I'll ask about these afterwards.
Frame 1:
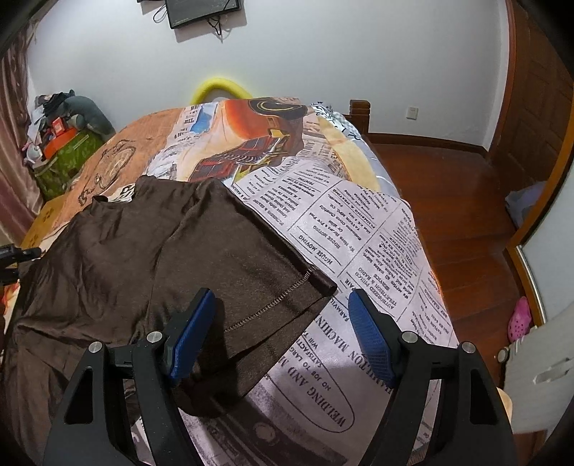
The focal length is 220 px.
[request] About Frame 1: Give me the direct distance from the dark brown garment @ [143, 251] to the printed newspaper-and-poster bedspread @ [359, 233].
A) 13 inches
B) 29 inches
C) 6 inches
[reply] C
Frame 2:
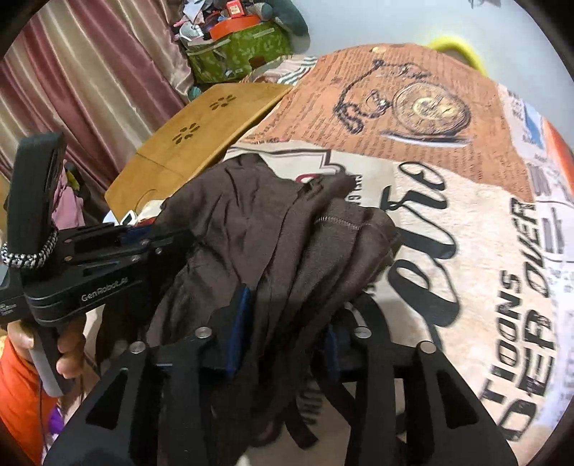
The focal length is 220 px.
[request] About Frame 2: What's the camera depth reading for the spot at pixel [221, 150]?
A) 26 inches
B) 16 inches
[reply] B
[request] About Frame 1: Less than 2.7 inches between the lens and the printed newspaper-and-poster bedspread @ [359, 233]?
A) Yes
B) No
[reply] B
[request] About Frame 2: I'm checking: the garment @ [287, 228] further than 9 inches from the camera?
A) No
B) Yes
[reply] A
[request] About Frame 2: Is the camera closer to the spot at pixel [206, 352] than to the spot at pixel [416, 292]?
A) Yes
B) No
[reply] A
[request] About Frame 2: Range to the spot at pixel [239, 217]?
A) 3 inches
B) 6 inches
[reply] B
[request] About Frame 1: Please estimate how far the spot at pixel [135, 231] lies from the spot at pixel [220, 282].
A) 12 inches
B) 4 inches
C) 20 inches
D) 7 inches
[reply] B
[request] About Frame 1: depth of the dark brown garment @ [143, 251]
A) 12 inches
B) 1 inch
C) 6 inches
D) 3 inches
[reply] C
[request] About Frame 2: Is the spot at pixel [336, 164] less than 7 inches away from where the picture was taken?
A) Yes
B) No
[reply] B
